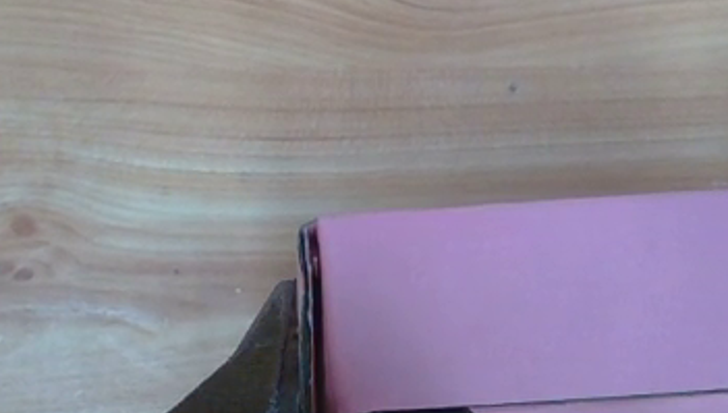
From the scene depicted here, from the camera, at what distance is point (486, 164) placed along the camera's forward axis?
222 millimetres

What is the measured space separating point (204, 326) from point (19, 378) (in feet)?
0.145

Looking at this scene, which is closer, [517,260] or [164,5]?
[517,260]

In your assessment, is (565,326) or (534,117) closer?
(565,326)

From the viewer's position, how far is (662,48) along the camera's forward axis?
0.753ft

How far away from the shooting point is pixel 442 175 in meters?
0.221

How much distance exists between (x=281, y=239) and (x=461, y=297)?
0.122 meters

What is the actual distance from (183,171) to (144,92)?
22mm

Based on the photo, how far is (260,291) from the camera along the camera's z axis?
213 mm

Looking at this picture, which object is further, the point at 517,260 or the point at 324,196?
the point at 324,196

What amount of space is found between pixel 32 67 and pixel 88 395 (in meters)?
0.079

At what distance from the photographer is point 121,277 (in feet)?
0.691

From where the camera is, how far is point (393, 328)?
0.096m

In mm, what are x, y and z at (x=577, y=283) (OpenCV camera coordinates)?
(23, 8, 98)

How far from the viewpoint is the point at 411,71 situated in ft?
0.730

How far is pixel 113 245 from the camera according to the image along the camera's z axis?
0.211 metres

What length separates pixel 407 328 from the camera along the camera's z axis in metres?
0.096

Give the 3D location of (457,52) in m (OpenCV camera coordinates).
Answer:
(0.023, -0.038, 0.224)

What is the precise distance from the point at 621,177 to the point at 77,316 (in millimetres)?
136

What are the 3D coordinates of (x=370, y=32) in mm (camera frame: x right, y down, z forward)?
(1, -43, 223)
